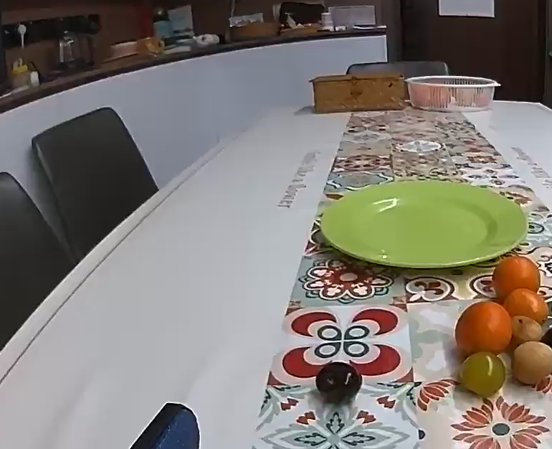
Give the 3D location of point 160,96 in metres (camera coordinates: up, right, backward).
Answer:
(0.511, -0.478, -1.680)

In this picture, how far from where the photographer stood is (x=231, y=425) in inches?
10.25

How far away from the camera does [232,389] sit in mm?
291

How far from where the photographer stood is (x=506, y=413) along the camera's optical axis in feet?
0.72

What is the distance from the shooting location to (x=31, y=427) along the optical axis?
11.10 inches

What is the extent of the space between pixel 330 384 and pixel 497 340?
11.1 cm

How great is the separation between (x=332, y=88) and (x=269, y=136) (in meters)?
0.29

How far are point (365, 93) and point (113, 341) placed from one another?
3.295ft

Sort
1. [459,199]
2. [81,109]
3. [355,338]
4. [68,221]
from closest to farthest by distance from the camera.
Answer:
[355,338] < [459,199] < [68,221] < [81,109]

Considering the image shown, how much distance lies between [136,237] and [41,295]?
381mm

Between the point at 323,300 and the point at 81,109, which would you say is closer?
the point at 323,300

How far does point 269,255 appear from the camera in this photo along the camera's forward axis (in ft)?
1.53

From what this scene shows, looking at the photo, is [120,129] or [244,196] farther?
[120,129]

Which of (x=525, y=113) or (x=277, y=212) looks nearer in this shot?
(x=277, y=212)

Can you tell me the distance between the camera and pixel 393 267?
1.323 ft

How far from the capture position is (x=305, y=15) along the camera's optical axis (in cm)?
217.8

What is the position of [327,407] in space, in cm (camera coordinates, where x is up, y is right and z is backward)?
(-11.5, 3.0, -26.0)

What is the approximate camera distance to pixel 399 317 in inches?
13.04

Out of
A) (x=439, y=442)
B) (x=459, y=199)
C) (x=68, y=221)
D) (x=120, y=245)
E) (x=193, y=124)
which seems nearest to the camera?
(x=439, y=442)

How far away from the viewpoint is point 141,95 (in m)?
1.55

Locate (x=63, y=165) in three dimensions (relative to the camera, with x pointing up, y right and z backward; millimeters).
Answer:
(165, -562, -1056)

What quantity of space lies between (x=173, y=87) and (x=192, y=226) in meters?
1.38

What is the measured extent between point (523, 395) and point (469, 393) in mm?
36
